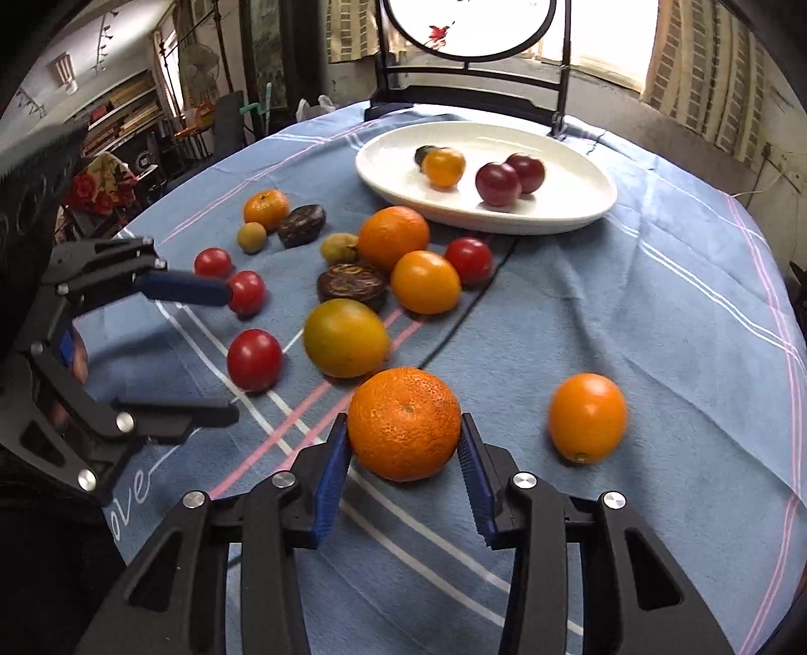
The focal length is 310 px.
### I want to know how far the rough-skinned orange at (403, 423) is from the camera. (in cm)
10 centimeters.

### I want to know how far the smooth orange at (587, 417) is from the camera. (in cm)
10 centimeters.

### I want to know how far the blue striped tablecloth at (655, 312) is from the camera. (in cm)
17 centimeters.

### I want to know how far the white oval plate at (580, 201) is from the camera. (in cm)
24 centimeters.

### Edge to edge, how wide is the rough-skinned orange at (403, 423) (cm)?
4 centimeters.

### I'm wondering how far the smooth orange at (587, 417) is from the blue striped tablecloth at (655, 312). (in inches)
5 inches.

